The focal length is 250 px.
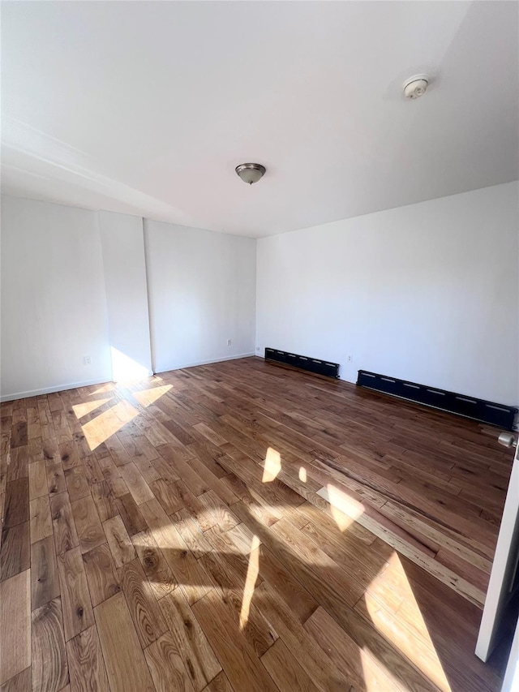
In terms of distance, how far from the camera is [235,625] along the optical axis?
1044 millimetres

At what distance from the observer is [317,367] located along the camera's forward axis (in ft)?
14.5

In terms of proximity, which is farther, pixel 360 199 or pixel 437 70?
pixel 360 199

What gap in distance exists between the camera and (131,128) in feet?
5.73

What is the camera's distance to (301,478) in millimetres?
1899

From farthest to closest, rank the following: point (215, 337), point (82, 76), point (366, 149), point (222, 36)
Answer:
point (215, 337) → point (366, 149) → point (82, 76) → point (222, 36)

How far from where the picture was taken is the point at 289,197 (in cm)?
298

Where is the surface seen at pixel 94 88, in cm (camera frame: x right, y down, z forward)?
(-92, -144, 142)

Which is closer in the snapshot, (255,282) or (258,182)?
(258,182)

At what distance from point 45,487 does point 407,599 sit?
229 cm

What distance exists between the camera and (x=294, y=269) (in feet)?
15.3

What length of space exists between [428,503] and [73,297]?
4.47m

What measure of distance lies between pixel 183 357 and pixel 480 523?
4266 millimetres

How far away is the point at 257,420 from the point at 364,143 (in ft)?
8.55

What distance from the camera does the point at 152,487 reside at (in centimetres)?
179

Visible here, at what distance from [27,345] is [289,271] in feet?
13.4

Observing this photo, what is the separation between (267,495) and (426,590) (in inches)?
36.1

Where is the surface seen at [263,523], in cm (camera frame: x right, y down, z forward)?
(3, 107, 152)

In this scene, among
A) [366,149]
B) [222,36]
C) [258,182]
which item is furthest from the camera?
[258,182]

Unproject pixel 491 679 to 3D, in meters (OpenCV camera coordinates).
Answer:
(0.82, 1.18, 0.90)

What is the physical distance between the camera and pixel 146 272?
4023 millimetres

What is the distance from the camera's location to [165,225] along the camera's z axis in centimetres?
411

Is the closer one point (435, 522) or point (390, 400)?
point (435, 522)
